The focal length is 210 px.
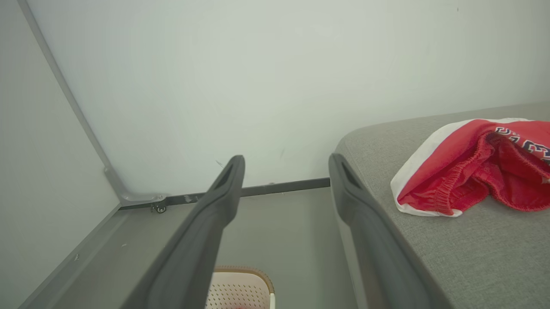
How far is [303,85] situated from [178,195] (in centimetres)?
74.3

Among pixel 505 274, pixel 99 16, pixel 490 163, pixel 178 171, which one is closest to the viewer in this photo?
pixel 505 274

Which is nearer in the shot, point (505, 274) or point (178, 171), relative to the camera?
point (505, 274)

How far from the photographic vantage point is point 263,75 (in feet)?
2.365

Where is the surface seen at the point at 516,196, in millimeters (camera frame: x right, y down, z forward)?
(274, 31, 232)

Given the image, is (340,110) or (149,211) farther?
(149,211)

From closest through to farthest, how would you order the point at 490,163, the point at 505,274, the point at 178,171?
the point at 505,274
the point at 490,163
the point at 178,171

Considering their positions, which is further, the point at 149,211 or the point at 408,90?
the point at 149,211

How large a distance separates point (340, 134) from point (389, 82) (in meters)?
0.233

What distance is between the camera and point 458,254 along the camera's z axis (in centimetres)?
22.1

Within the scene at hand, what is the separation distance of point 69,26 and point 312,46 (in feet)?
2.706

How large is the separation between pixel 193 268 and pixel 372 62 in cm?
79.2

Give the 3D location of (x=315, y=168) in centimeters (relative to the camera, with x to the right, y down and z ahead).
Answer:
(16.0, -0.6, 89.8)

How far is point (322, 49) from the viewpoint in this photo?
66.9cm

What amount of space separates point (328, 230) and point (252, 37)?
2.248 feet

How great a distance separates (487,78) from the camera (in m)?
0.672

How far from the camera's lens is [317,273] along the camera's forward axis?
0.619 m

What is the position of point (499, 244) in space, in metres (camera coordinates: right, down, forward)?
(0.232, 0.079, 0.212)

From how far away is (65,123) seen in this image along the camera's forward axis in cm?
76.1

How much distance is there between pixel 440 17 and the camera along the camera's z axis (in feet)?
1.952

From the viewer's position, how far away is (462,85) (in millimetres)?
690

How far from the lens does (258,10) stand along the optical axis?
0.625 meters

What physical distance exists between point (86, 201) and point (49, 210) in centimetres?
13.2
